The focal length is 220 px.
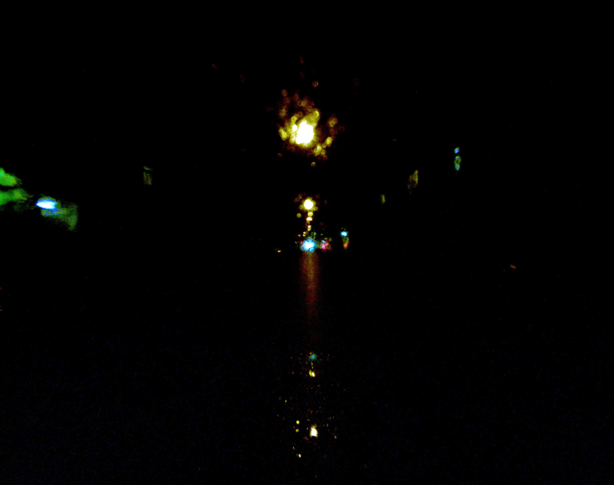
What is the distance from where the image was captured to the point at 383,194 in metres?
24.3

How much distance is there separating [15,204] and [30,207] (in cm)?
55

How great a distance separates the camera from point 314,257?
83.8ft

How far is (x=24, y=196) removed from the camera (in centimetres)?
897

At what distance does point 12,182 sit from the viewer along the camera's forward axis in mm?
8519

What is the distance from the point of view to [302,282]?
9669mm

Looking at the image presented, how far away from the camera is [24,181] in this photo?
29.4 feet

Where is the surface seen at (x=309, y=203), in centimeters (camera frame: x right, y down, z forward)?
(12, -761, 3915)

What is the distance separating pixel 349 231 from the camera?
1736 inches

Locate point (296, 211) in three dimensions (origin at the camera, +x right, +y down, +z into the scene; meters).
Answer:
(-3.07, -8.65, 56.23)

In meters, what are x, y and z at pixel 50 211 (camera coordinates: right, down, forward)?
(-14.48, -1.86, 12.10)

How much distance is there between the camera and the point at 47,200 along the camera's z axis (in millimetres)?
9910

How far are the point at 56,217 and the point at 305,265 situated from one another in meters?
14.9

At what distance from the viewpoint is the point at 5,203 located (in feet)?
30.6
